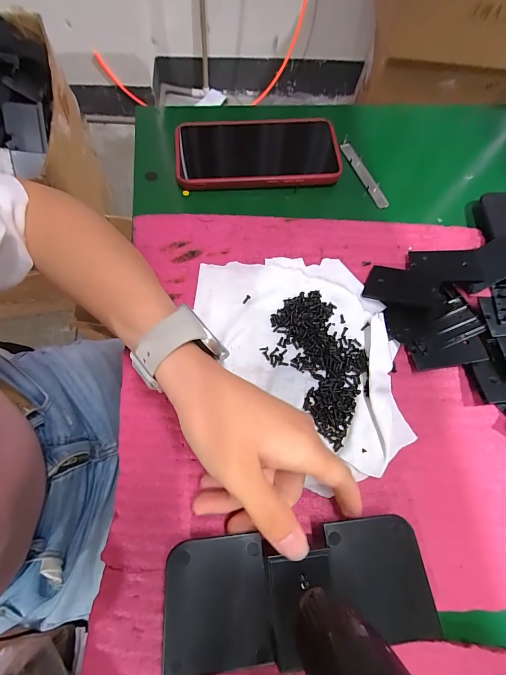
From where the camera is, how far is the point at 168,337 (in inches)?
7.54

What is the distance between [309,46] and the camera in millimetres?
1355

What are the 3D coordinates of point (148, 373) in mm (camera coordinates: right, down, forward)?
(-64, 23, 192)

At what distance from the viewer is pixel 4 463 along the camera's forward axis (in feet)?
0.931

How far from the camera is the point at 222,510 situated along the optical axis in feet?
0.656

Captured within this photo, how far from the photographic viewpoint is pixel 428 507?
228 millimetres

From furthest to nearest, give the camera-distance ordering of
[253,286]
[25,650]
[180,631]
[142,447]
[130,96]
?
1. [130,96]
2. [25,650]
3. [253,286]
4. [142,447]
5. [180,631]

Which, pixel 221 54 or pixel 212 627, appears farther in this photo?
pixel 221 54

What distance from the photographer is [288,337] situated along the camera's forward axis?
0.268 metres

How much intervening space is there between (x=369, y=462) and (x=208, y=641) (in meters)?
0.152

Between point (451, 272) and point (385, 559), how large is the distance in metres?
0.230

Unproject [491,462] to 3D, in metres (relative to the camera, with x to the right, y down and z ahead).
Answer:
(0.180, 0.096, 0.246)

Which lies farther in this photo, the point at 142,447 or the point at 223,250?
the point at 223,250

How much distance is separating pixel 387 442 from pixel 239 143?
438 mm

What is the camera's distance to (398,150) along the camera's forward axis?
1.497ft

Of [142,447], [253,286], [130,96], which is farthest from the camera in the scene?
[130,96]

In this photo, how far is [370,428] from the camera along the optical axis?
0.798 ft

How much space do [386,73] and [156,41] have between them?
33.89 inches

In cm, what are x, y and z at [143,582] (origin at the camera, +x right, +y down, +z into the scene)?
(-7.2, 16.0, 19.4)

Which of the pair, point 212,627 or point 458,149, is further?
point 458,149

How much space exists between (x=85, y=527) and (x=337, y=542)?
323 mm

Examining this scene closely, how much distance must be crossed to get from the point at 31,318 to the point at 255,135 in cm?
100.4

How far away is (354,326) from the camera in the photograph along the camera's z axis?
0.275 metres
